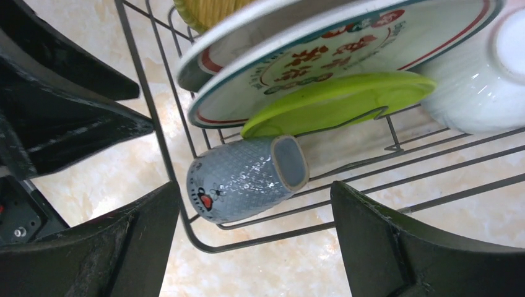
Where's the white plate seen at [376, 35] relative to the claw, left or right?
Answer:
Right.
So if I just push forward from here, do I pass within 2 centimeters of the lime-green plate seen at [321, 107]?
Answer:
No.
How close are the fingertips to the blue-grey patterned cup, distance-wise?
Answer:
5.0 centimeters.
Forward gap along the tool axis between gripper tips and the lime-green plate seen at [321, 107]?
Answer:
8.0 centimeters.
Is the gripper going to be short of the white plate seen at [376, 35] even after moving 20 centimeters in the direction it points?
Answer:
No.
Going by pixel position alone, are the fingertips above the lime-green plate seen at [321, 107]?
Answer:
No.
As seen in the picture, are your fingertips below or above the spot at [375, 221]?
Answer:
Above.
